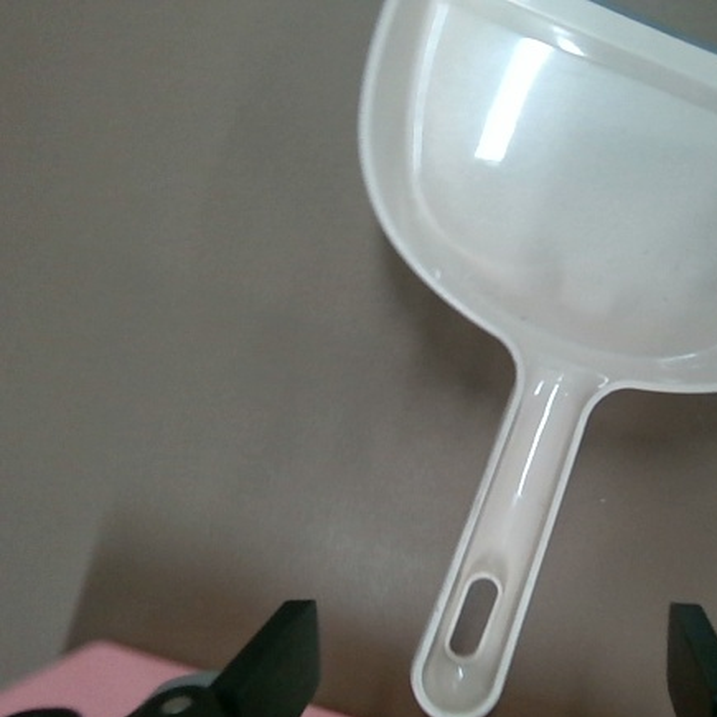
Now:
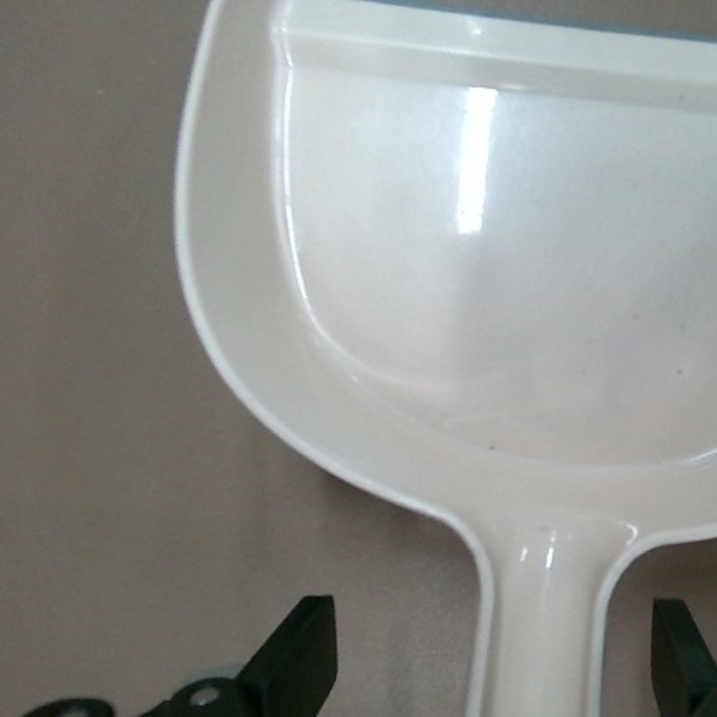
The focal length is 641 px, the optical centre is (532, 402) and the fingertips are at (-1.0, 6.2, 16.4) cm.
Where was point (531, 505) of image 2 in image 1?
[550, 355]
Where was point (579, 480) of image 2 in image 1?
[581, 357]
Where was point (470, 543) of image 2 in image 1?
[512, 365]
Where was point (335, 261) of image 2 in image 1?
[444, 157]
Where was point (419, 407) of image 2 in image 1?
[480, 277]
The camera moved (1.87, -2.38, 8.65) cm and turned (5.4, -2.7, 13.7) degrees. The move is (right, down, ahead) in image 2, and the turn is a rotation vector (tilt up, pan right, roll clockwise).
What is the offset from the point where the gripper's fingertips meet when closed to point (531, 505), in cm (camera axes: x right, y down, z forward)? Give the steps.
Match in image 1: (550, 355)
Lens distortion: small
Without the rotation = (550, 355) rotated by (-5.4, 2.7, -13.7) degrees = (575, 408)
Shift in y = 408 - 505 = -97 px
Pixels from centre = 408 - 402 = 6 px
Depth = (focal length * move down - pixels from centre * move ahead) / shift = (641 * (-2.38) - 6 * 8.65) / (-97) = (-1525.58 - 51.9) / (-97) = -1577.48 / (-97) = 16.3 cm
Right of the camera = (x - centre x) * depth / focal length = (531 - 532) * 16.3 / 641 = 0.0 cm
Down from the camera = (y - centre y) * depth / focal length = (505 - 402) * 16.3 / 641 = 2.6 cm
Offset = (right, down, depth) - fingertips = (0.0, 2.6, 16.3) - (-1.0, 6.2, 16.4) = (1.0, -3.6, -0.1) cm
Between the fingers? no
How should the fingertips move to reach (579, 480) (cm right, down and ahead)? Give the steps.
Match in image 1: (581, 357)
Lens distortion: small
Without the rotation = (581, 357) rotated by (-5.4, 2.7, -13.7) degrees = (606, 403)
Shift in y = 403 - 480 = -77 px
Pixels from centre = 403 - 402 = 1 px
Depth = (focal length * move down - pixels from centre * move ahead) / shift = (641 * (-2.38) - 1 * 8.65) / (-77) = (-1525.58 - 8.65) / (-77) = -1534.23 / (-77) = 19.9 cm
Right of the camera = (x - centre x) * depth / focal length = (579 - 532) * 19.9 / 641 = 1.5 cm
Down from the camera = (y - centre y) * depth / focal length = (480 - 402) * 19.9 / 641 = 2.4 cm
Offset = (right, down, depth) - fingertips = (1.5, 2.4, 19.9) - (-1.0, 6.2, 16.4) = (2.5, -3.8, 3.5) cm
Between the fingers? no
